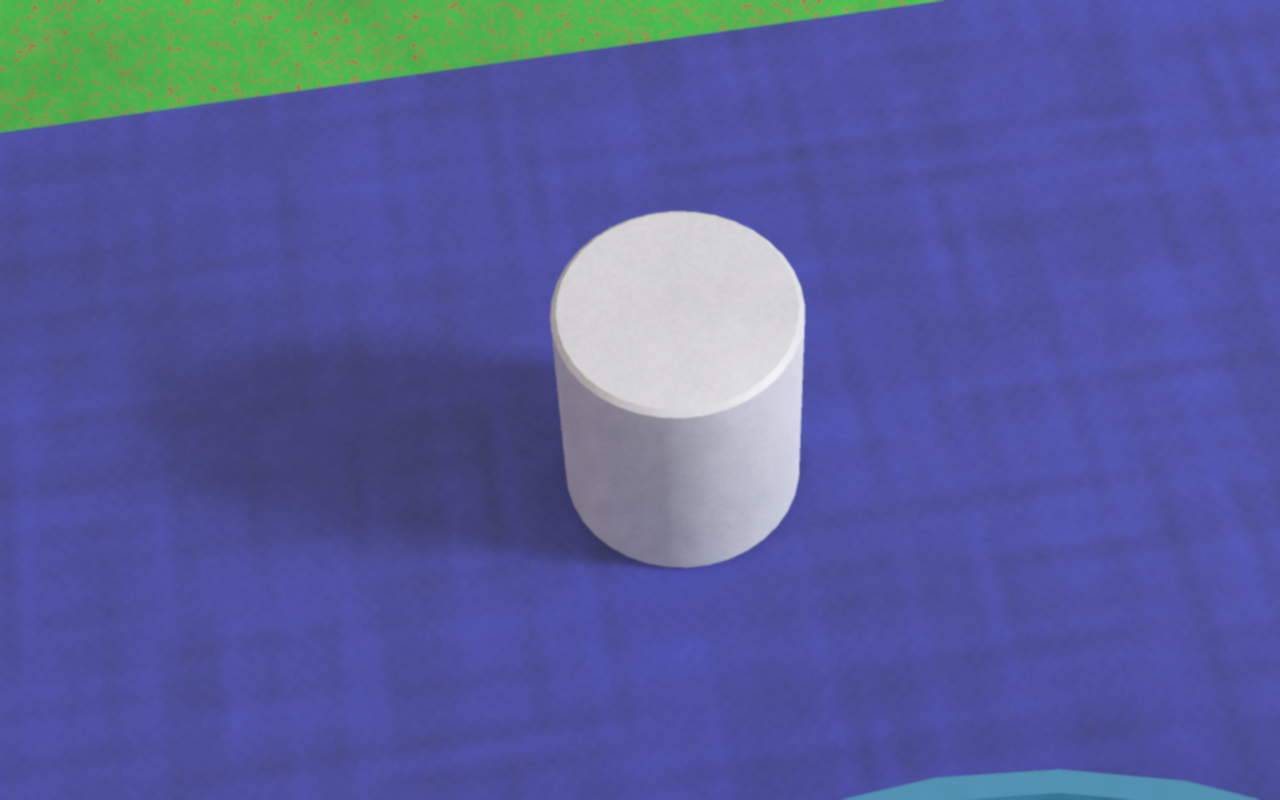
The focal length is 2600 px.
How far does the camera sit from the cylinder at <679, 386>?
13.4 inches
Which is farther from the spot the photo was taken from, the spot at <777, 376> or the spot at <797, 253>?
the spot at <797, 253>
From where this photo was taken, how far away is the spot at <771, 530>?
14.7 inches
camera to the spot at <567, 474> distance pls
14.7 inches
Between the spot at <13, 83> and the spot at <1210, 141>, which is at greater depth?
the spot at <13, 83>
